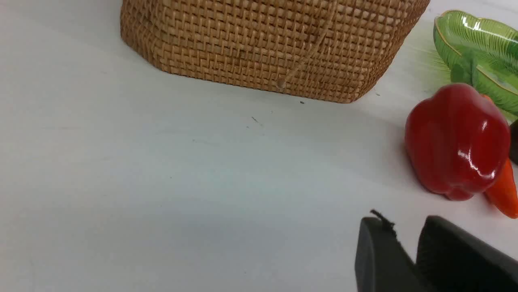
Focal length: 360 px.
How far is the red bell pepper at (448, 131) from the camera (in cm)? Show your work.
True span ≈ 9.0 cm
Opposite edges: (426, 99), (488, 188)
Span in the image = √((488 - 426)² + (188 - 99)²) = 108 px
Distance from the camera = focal length · true span / span in the image = 360 · 9.0 / 108 = 30.0 cm
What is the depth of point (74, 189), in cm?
21.4
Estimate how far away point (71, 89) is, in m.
0.267
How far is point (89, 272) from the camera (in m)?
0.185
